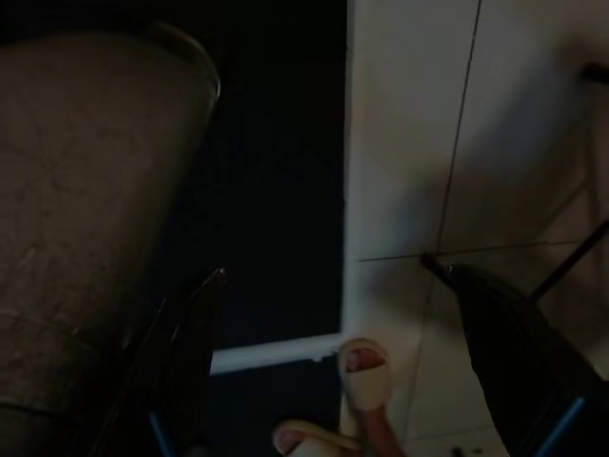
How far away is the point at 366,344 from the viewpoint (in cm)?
83.1

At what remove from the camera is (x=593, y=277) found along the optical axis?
858 mm

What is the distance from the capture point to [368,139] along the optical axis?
64.7 cm

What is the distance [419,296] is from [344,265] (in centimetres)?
18.7

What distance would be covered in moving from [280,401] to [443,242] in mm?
515

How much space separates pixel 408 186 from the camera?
27.68 inches

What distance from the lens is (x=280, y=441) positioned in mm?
894

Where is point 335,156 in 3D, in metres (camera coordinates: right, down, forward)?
(0.052, -0.113, 0.654)

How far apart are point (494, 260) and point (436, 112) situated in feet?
1.20

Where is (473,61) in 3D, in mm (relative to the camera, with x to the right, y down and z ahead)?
(277, -265, 625)

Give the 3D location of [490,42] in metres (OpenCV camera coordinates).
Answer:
(0.303, -0.294, 0.619)

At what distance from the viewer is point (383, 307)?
80.8 cm

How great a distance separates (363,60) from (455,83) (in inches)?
6.51

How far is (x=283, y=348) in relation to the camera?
82.3 centimetres

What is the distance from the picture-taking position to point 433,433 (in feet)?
3.16

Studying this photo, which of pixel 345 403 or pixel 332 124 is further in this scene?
pixel 345 403

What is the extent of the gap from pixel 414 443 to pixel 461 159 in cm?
73.1

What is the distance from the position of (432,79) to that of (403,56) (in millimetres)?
64

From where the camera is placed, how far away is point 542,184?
790 millimetres

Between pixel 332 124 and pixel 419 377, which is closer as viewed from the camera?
pixel 332 124
